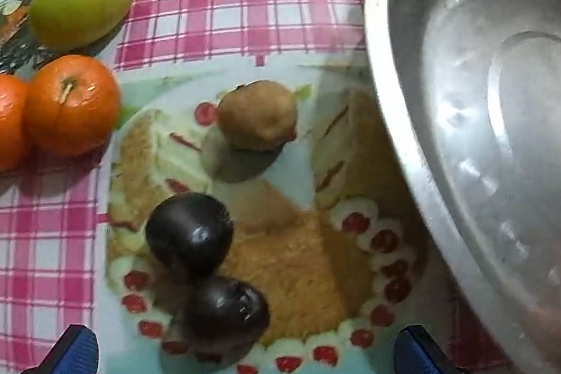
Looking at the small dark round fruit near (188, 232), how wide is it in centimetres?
Approximately 2.5 centimetres.

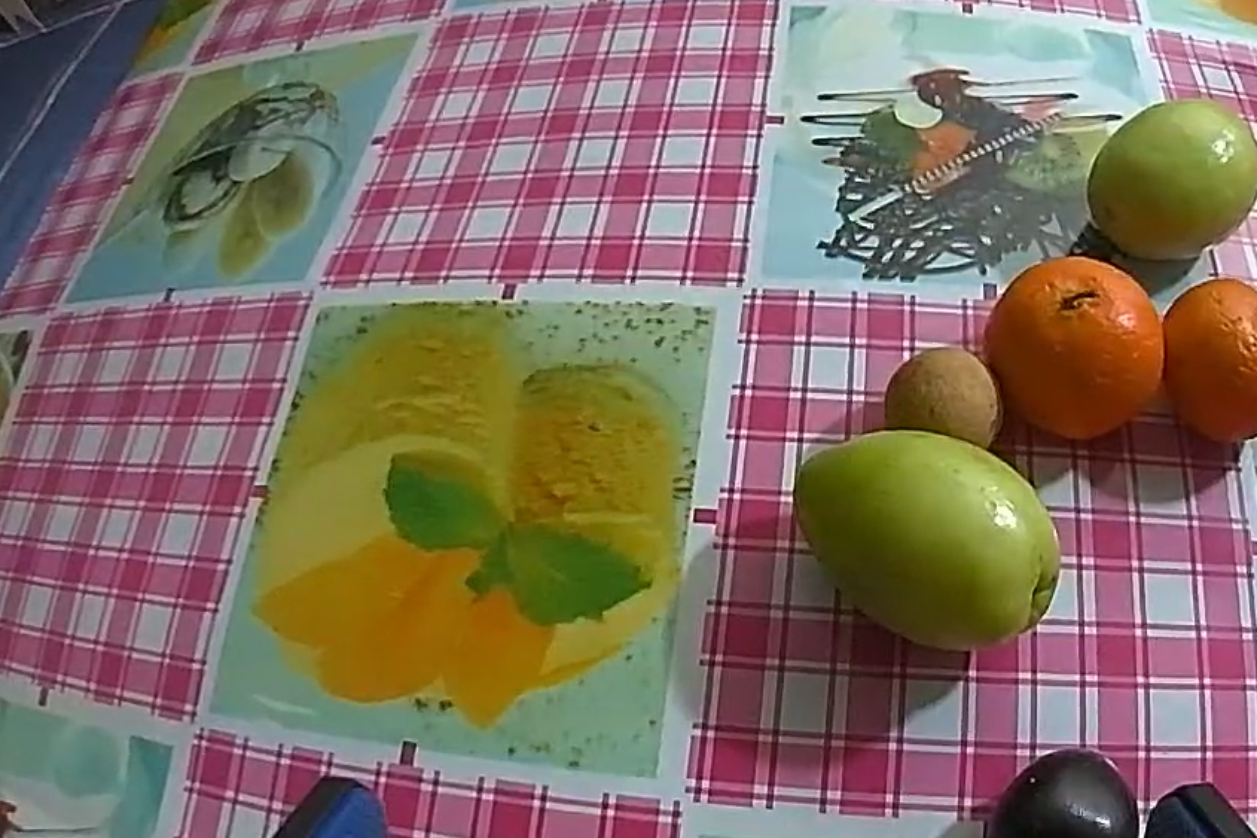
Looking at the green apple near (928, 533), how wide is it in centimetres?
Approximately 4.0 centimetres.

